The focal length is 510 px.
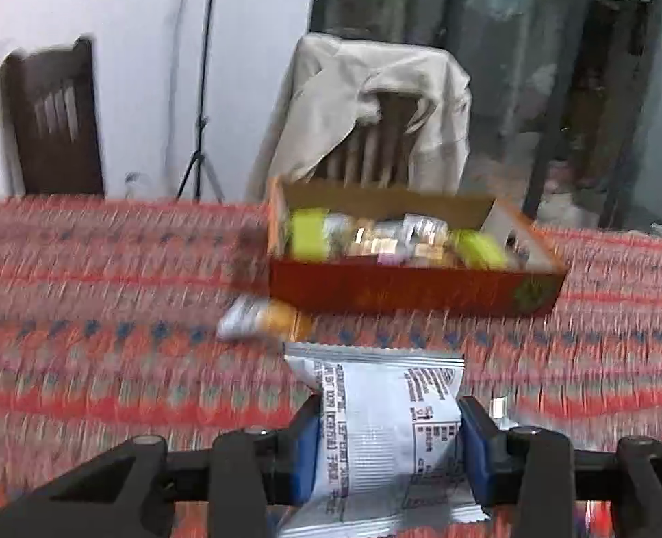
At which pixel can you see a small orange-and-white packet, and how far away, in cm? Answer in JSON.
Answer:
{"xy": [265, 320], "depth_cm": 48.1}

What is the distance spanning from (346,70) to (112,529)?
136.6 cm

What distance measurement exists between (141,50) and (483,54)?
1.417 m

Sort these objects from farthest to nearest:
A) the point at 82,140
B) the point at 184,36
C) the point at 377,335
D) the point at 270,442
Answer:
1. the point at 184,36
2. the point at 82,140
3. the point at 377,335
4. the point at 270,442

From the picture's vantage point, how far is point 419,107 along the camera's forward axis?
134.6 cm

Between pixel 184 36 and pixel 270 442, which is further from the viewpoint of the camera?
pixel 184 36

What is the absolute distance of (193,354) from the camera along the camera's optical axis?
449 mm

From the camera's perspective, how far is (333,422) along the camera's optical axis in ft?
0.411

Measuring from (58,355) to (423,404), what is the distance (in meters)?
0.402

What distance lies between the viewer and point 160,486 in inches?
3.33

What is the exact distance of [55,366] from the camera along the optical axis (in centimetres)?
40.7

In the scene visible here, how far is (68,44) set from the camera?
958mm

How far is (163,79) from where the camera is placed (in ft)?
5.391

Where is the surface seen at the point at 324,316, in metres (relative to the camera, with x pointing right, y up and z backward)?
(-0.007, -0.048, -0.523)

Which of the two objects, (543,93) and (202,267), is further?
(543,93)

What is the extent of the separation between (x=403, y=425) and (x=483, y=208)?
65.1 centimetres

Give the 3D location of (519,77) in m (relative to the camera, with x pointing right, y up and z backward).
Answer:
(0.827, 0.871, -2.079)

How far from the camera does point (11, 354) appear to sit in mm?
409

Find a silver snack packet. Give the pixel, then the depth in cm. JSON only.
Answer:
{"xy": [389, 435], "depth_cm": 12.6}
